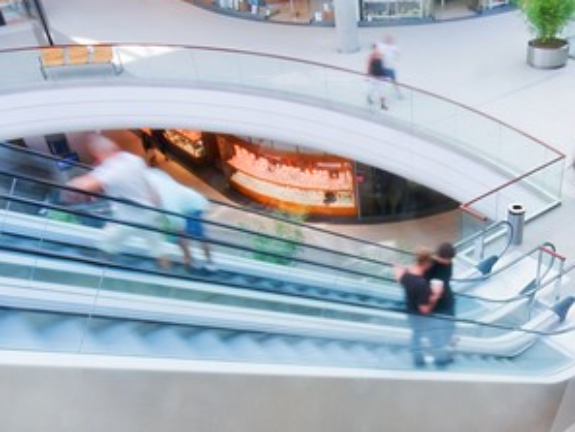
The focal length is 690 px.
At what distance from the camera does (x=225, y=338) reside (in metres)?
4.89

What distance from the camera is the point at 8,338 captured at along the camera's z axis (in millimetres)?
3824

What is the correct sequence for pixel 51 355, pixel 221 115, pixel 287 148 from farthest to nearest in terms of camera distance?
pixel 287 148 > pixel 221 115 > pixel 51 355

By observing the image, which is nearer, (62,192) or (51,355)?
(51,355)

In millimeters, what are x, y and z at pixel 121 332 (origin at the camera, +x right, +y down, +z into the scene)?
(-960, 698, 4366)

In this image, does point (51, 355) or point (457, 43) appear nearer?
point (51, 355)

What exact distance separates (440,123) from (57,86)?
710 centimetres

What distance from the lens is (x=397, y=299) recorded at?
6438 mm

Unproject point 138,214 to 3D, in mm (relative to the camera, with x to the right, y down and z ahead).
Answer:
(-1032, -9, 5267)

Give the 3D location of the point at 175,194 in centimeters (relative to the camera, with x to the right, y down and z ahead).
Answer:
(-90, -17, 606)

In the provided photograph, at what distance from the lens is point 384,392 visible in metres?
5.34

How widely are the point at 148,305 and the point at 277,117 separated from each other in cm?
837

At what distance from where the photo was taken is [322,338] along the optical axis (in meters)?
5.34

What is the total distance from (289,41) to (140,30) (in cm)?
378

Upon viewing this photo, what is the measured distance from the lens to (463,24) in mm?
15638

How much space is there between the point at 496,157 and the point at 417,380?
17.7ft

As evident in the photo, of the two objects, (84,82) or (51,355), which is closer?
(51,355)

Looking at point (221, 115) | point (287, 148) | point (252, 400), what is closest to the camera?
point (252, 400)

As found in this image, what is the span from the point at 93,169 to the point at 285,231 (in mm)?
5068

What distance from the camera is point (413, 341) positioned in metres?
5.63

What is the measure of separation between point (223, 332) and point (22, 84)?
9882 millimetres

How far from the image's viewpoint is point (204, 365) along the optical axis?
4.39m

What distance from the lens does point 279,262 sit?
601 centimetres
